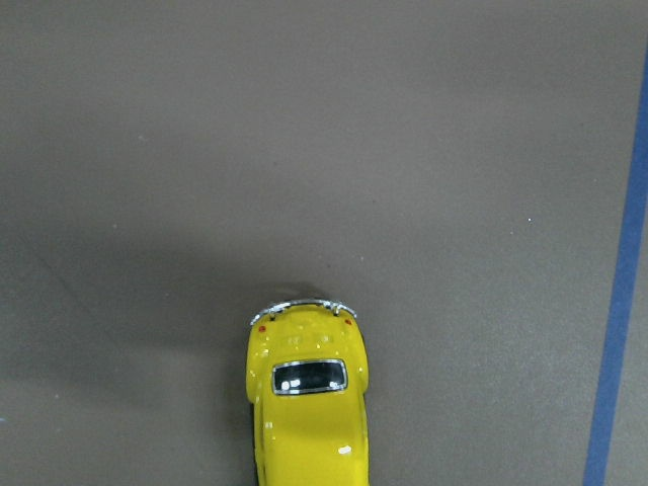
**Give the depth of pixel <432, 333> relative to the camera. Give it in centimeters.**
~20.4 cm

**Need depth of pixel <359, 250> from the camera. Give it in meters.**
~0.200 m

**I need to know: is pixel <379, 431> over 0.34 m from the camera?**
no

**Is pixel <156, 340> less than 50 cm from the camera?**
yes

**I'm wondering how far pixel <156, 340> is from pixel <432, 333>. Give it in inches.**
~4.6 in

